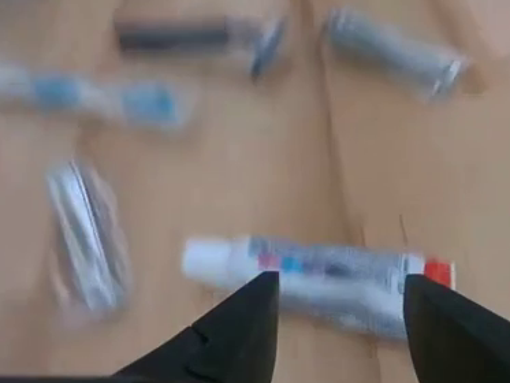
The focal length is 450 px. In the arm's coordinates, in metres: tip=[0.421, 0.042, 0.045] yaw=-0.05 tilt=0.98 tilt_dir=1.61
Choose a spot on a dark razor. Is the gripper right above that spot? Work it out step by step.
Dark razor: at (203, 33)
Where the gripper would land: (358, 360)
Offset right in the image ≈ -0.085 m
Offset up in the image ≈ 0.200 m
Image right, in the arm's axes = (cos(yaw), sin(yaw)) = (cos(-0.05), sin(-0.05)) = (0.999, -0.050)
Image up, in the arm's axes = (-sin(yaw), cos(yaw)) = (0.050, 0.999)
Move = offset right * image right + offset up * image up = -0.085 * (0.999, -0.050) + 0.200 * (0.050, 0.999) = (-0.075, 0.204) m
New position = tip + move = (0.421, 0.042) + (-0.075, 0.204) = (0.346, 0.246) m
Length of the move = sqrt((-0.075)^2 + 0.204^2) = 0.217 m
Lined up (within 0.02 m)? 0.217 >= 0.02, so no
